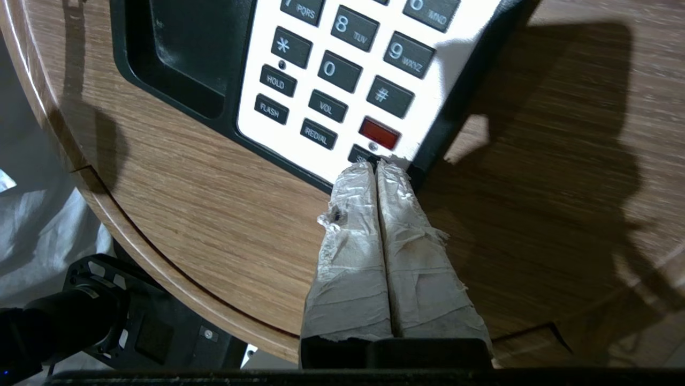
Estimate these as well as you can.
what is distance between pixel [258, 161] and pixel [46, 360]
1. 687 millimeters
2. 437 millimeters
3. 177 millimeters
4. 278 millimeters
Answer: 2. 437 millimeters
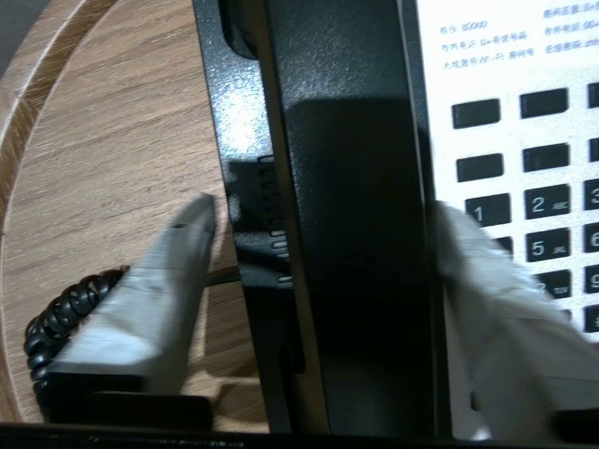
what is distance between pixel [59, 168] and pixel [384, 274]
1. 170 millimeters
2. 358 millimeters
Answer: 1. 170 millimeters
